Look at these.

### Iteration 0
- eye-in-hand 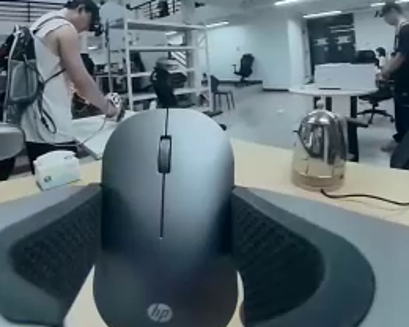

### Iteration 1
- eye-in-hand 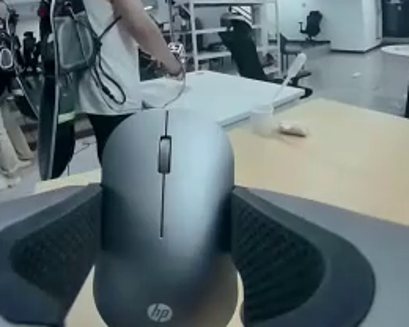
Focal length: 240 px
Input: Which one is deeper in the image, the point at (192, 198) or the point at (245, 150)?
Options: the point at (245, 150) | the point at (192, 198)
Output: the point at (245, 150)
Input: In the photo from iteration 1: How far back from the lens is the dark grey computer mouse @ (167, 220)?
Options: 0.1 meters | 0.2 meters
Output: 0.1 meters
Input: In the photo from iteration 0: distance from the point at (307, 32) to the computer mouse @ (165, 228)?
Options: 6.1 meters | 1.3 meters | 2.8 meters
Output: 6.1 meters
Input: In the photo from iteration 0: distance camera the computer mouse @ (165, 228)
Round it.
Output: 0.1 meters.
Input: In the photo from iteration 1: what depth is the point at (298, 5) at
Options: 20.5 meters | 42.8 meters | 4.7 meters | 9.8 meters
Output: 4.7 meters
